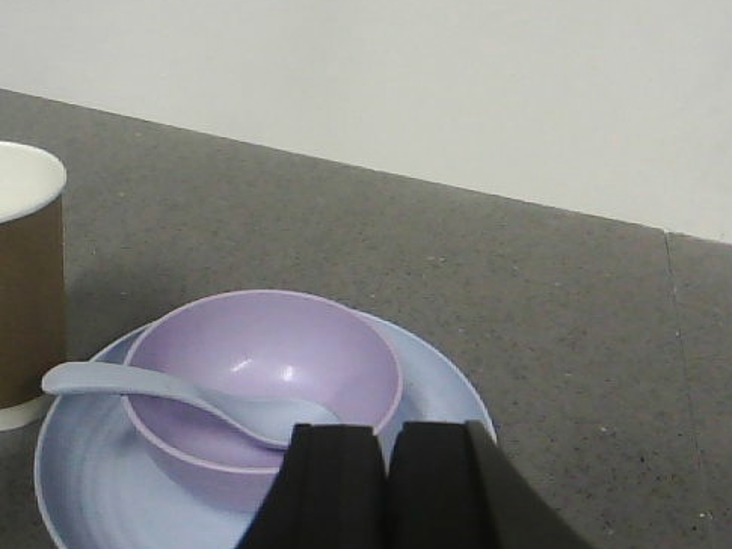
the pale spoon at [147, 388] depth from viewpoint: 33.6 cm
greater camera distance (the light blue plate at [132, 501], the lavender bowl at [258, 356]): the lavender bowl
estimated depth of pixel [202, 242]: 57.2 cm
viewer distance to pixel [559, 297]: 55.4 cm
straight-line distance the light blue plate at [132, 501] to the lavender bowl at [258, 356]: 10.1 cm
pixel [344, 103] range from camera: 69.7 cm
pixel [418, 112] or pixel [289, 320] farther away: pixel [418, 112]
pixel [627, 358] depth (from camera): 49.7 cm
